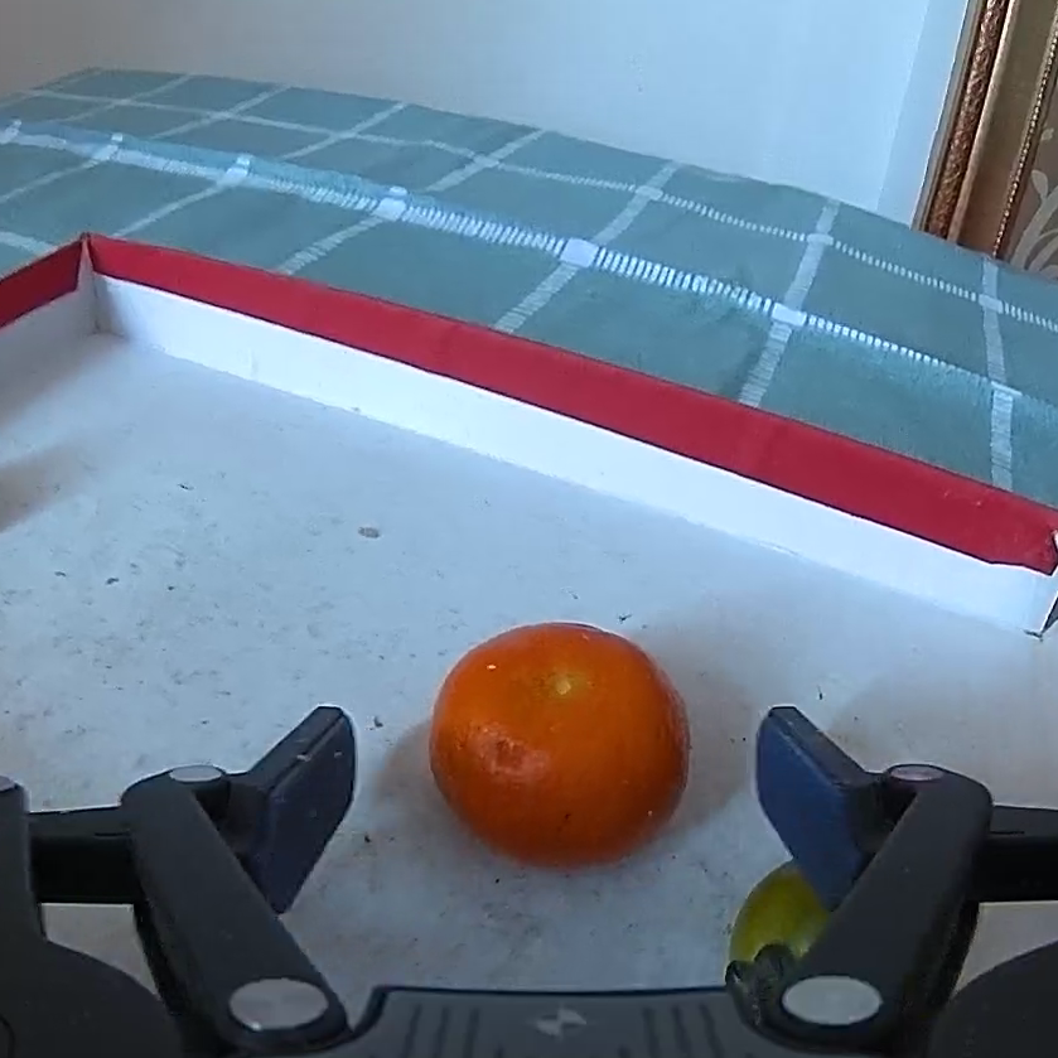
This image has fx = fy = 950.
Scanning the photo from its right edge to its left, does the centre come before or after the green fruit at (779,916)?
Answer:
after
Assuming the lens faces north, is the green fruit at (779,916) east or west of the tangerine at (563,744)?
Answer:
east
